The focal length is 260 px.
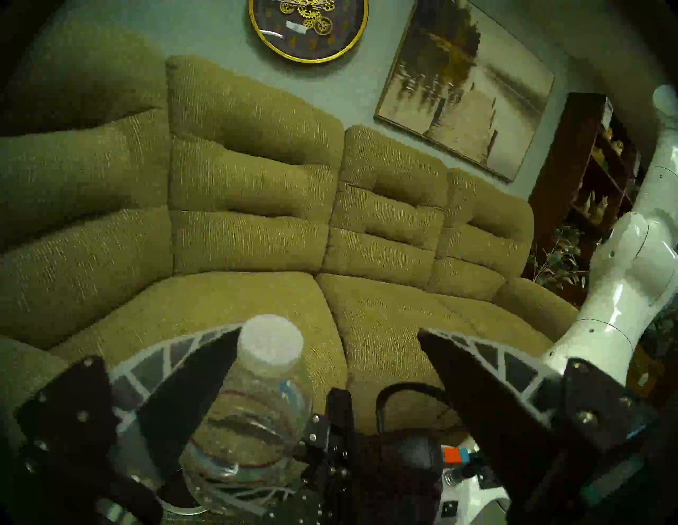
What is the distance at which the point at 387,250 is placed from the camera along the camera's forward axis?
1.219 m

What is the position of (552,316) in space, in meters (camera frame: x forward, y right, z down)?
(1.188, 1.113, 0.285)

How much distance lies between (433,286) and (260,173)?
998 mm

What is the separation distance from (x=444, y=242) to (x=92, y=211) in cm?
139.5

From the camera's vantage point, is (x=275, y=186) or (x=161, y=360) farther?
(x=275, y=186)

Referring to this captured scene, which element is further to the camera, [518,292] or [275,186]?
[518,292]

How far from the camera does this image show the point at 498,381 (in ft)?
0.218

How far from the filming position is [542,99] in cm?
152.3

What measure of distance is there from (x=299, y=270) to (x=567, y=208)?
201.7cm

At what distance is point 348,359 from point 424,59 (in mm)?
1593

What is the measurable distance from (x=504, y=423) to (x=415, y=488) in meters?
0.118

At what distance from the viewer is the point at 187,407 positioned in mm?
73

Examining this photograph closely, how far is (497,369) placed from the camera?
0.230 feet

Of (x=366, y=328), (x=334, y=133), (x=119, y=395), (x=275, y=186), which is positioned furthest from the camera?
(x=334, y=133)

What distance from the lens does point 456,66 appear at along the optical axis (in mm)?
1337

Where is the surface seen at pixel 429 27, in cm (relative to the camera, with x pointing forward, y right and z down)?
(120.8, 51.7, -130.4)

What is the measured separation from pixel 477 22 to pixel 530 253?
65.15 inches

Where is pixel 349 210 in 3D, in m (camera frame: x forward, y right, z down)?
(1.139, 0.054, -0.227)

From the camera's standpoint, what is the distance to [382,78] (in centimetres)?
132.4

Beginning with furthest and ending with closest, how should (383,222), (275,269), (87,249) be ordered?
(383,222) > (275,269) > (87,249)

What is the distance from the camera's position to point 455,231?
1.331 metres

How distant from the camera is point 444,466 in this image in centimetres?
13.4

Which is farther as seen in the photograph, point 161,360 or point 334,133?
point 334,133
